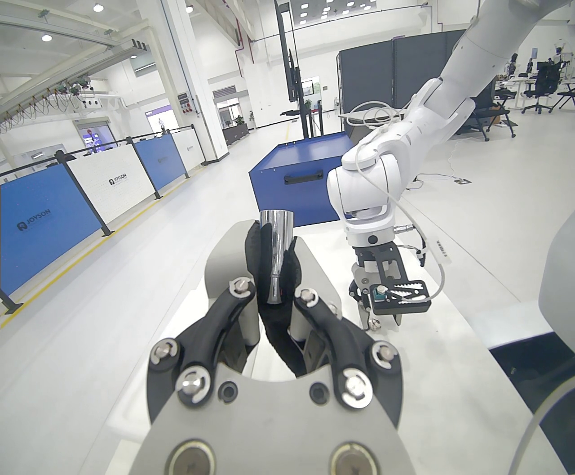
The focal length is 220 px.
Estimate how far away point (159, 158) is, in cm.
443.7
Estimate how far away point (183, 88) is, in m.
4.80
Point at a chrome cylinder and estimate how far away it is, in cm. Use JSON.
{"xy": [280, 220], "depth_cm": 11.1}
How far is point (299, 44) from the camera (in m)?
5.44
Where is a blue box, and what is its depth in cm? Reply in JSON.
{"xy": [290, 178], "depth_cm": 77.3}
